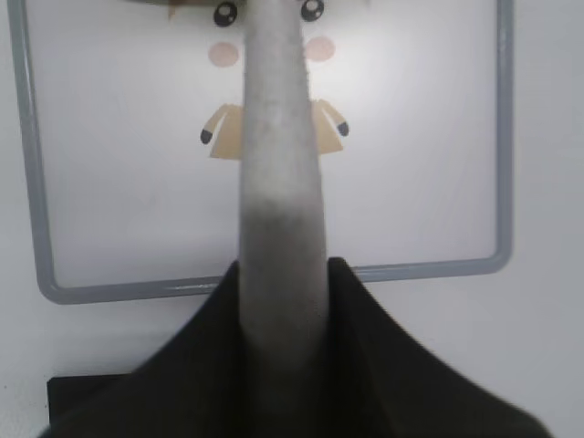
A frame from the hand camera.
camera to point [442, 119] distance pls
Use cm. 20.3 centimeters
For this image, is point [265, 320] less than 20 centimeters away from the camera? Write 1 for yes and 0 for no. 1
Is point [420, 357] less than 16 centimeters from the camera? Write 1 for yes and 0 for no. 1
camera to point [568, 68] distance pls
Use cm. 20.5 centimeters
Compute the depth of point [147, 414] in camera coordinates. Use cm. 5.9 centimeters
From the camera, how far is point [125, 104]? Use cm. 20.3 centimeters
